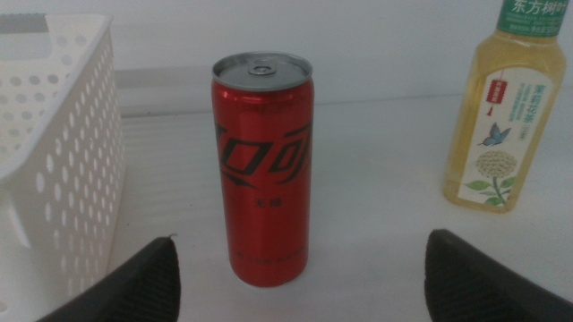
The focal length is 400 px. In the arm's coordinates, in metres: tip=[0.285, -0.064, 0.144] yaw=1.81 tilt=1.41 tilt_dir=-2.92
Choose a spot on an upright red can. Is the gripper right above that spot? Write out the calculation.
Upright red can: pixel (264, 165)
Where the gripper would land: below the image
Error right in the image ≈ -0.014 m
Error up in the image ≈ 0.094 m
Image right, in the arm's axes = (cos(yaw), sin(yaw)) = (cos(1.81), sin(1.81)) = (-0.237, 0.972)
Image up, in the arm's axes = (-sin(yaw), cos(yaw)) = (-0.972, -0.237)
Move = error right × image right + error up × image up = -0.014 × (-0.237, 0.972) + 0.094 × (-0.972, -0.237) = (-0.088, -0.036) m
Goal = tip + move = (0.285, -0.064) + (-0.088, -0.036) = (0.197, -0.100) m
Distance to move = √((-0.088)² + (-0.036)²) = 0.095 m
Lined up (within 0.02 m)? 0.095 ≥ 0.02, so no
